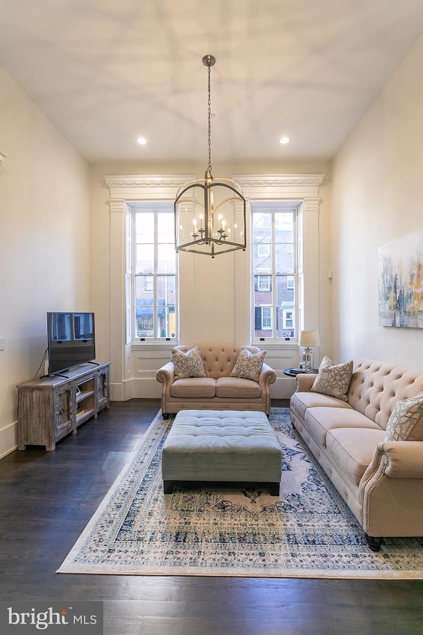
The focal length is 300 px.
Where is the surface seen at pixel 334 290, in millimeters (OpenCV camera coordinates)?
(1948, -433, 4816)

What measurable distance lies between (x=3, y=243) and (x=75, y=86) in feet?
6.13

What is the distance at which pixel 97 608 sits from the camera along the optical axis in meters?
1.44

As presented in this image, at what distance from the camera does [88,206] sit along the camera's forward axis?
502 cm

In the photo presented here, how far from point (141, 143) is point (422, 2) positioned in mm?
3359

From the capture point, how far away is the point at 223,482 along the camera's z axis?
236 centimetres

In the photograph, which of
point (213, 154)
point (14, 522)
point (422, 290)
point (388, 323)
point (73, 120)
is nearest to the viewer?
point (14, 522)

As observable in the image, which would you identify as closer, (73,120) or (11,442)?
(11,442)

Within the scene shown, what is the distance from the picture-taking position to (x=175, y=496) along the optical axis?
234cm

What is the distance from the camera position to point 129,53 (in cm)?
286

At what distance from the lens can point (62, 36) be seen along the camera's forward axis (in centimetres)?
268

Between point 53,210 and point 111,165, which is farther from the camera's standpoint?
point 111,165

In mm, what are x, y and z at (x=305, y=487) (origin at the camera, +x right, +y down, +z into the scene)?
(757, 1369, 2451)

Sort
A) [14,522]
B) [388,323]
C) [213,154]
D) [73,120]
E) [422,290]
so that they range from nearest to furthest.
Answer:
[14,522]
[422,290]
[388,323]
[73,120]
[213,154]

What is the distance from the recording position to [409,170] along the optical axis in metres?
2.88

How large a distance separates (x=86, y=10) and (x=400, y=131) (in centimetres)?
299

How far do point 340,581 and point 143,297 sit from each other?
176 inches

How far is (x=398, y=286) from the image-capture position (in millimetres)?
3031

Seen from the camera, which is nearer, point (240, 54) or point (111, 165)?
point (240, 54)

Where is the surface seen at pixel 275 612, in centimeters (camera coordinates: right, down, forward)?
(30, 139, 144)

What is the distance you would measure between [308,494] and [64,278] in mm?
3895

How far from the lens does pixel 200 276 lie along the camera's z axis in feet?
16.4

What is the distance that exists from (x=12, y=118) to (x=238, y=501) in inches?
168
